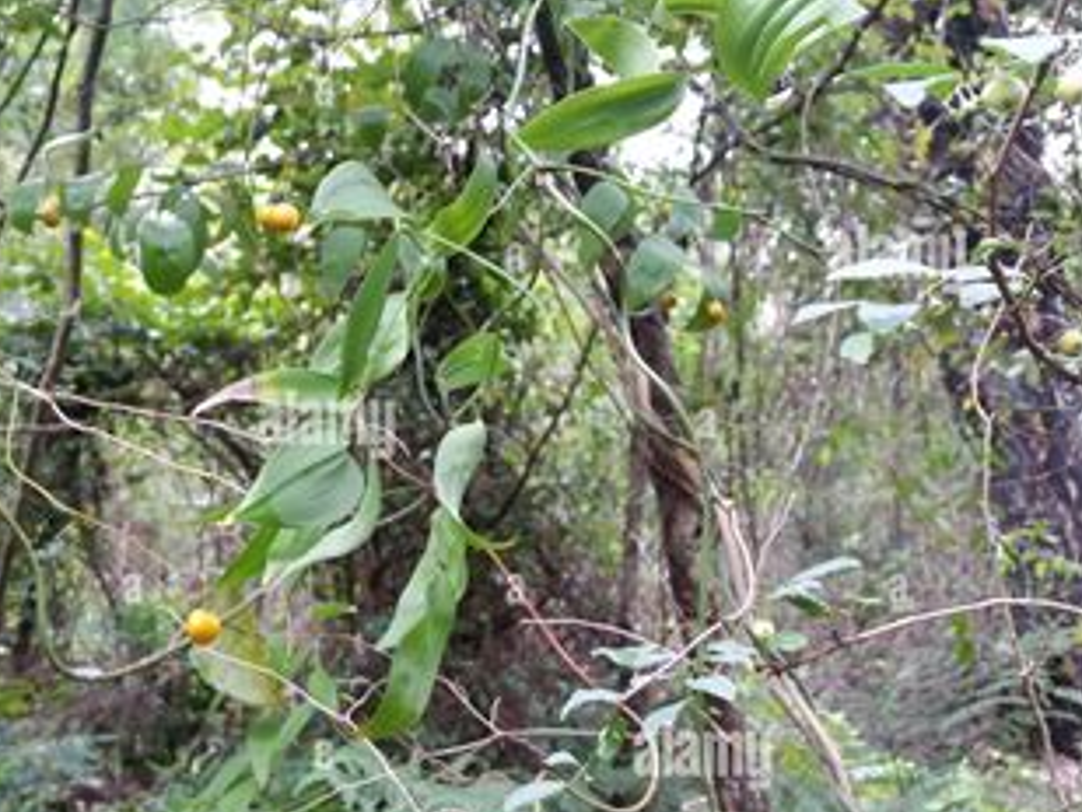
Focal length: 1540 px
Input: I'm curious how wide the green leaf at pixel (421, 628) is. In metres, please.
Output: Just about 0.025 m.
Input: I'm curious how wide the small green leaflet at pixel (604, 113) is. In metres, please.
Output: Just about 0.024 m.
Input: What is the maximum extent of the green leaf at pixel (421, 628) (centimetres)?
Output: 9.8 cm, roughly.
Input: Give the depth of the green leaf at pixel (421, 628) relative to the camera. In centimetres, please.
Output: Maybe 67.7 cm.
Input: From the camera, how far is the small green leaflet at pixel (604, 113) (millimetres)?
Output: Somewhere near 677 mm.
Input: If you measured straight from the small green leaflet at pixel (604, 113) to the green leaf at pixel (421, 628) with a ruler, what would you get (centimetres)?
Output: 23.9 cm
